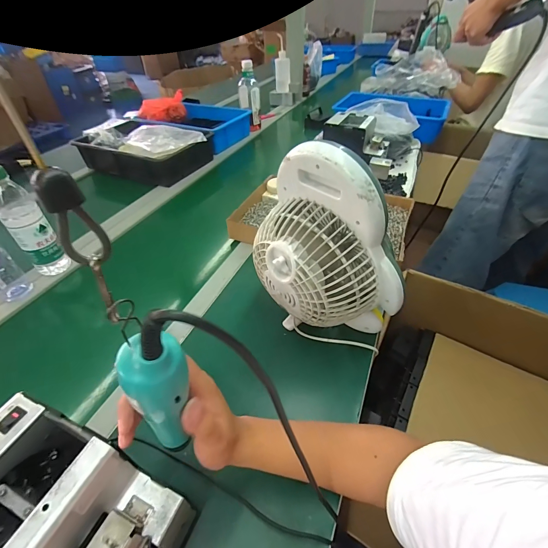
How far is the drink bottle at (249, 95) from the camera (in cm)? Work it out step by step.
Opposite edges: (247, 59), (251, 131)
Actual span ≈ 29.6 cm
Apparent span = √((251 - 247)² + (131 - 59)²) = 72 px
Focal length ≈ 300 px
Distance from the camera = focal length · actual span / apparent span = 300 · 29.6 / 72 = 123.3 cm
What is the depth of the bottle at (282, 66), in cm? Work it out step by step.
Opposite edges: (280, 34), (282, 93)
Actual span ≈ 29.9 cm
Apparent span = √((282 - 280)² + (93 - 34)²) = 59 px
Distance from the camera = focal length · actual span / apparent span = 300 · 29.9 / 59 = 152.0 cm
